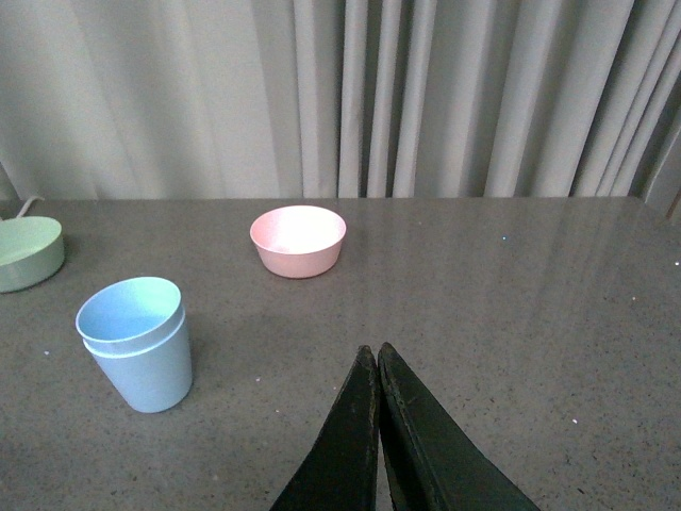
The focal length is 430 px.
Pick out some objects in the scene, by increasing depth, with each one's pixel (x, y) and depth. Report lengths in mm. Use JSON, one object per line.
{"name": "light blue cup", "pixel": [135, 329], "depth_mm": 372}
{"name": "light green bowl", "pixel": [31, 248], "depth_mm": 563}
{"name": "pink bowl", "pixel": [292, 241], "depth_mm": 583}
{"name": "white curtain", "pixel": [99, 98], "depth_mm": 625}

